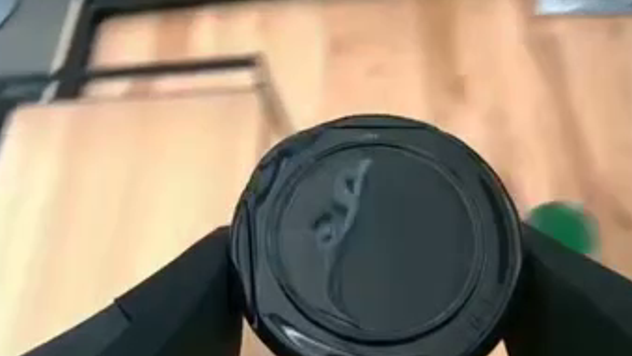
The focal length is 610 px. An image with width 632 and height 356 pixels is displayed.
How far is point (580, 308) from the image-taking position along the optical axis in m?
0.075

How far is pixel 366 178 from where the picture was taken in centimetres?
9.2

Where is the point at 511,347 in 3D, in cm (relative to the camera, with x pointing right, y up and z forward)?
(3.1, -2.7, 9.6)

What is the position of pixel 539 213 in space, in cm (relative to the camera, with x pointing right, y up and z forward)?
(14.2, -2.2, 38.3)

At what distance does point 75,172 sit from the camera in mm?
416

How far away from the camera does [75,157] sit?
0.422 meters

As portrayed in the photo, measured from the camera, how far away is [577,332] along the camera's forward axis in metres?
0.076

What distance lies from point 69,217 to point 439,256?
1.182ft

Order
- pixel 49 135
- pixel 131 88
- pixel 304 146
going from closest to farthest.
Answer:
pixel 304 146
pixel 49 135
pixel 131 88

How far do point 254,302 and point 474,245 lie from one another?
0.032 metres

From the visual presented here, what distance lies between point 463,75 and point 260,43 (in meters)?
0.217

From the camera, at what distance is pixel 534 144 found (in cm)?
53.0

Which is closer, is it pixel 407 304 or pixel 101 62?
pixel 407 304

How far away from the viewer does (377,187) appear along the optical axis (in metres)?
0.091

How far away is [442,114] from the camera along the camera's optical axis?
56.1cm

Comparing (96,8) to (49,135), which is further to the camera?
(96,8)

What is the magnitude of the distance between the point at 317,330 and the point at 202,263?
1.9cm
